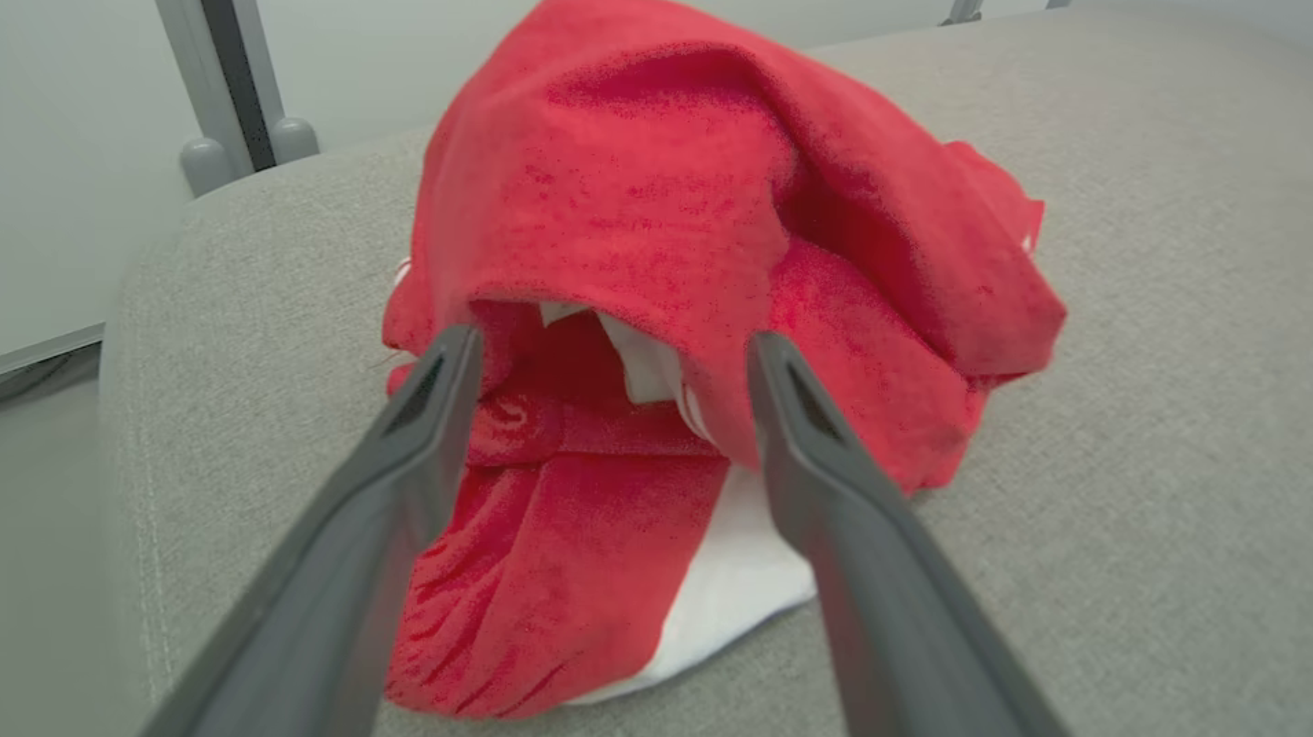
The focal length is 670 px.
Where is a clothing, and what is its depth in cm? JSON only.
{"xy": [687, 195], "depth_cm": 11.9}
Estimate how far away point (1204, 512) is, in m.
0.216
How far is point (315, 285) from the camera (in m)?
0.288
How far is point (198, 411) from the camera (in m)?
0.247
